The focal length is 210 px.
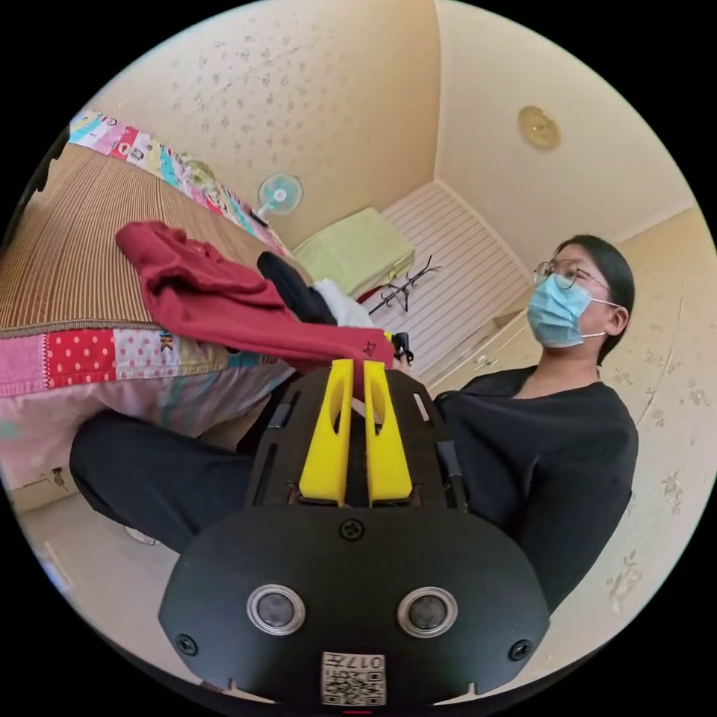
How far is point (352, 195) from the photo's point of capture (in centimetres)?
199.1

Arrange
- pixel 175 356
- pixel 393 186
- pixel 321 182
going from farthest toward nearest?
pixel 393 186 → pixel 321 182 → pixel 175 356

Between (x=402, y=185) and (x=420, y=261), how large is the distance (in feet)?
3.856

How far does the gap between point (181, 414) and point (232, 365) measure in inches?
5.86

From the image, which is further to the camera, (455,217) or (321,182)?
(455,217)

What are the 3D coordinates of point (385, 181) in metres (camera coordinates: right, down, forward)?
(0.299, -2.356, 2.060)

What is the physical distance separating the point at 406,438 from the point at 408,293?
9.215 ft

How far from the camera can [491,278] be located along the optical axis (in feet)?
8.576

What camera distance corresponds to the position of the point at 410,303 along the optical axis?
268.0 cm

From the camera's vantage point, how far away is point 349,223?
2.257 meters

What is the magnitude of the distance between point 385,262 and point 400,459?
8.349ft

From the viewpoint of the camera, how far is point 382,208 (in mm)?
2551

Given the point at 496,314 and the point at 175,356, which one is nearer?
the point at 175,356

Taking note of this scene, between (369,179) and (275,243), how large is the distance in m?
1.595

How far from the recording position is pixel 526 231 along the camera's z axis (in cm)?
202.0

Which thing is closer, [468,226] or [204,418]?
[204,418]

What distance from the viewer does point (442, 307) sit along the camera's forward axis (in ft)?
8.778

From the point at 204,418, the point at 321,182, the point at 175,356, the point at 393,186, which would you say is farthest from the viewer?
the point at 393,186

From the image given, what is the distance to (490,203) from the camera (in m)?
2.152

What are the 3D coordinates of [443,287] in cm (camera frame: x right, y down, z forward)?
(112.7, -109.8, 266.1)

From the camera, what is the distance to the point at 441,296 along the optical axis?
2.667 m

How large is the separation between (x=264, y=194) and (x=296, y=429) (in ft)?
6.207

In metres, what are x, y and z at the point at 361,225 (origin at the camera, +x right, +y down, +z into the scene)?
(-0.006, -1.752, 2.267)
